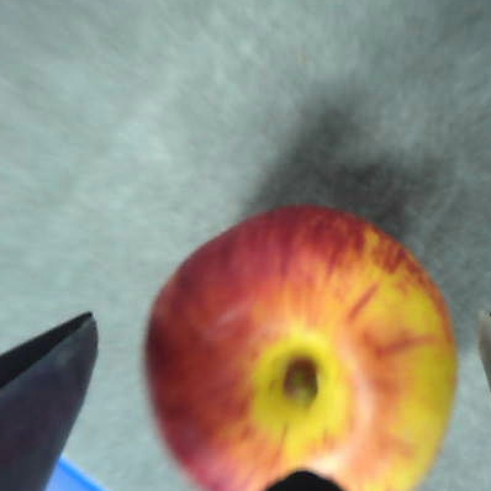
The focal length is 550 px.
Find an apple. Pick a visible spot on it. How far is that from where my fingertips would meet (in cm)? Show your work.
Where the fingertips would meet: pixel (295, 327), depth: about 13.4 cm
Apple: pixel (301, 352), depth: about 11.8 cm
Forward = object depth - fingertip depth = 11.8 - 13.4 = -1.6 cm
Right of the fingertips: about 0.1 cm
Down from the fingertips: about 0.2 cm
Total distance = sqrt(forward^2 + right^2 + down^2) = sqrt((-1.6)^2 + 0.1^2 + 0.2^2) = 1.6 cm
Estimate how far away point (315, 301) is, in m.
0.12
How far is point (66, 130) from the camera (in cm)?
17.7
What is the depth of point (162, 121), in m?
0.17
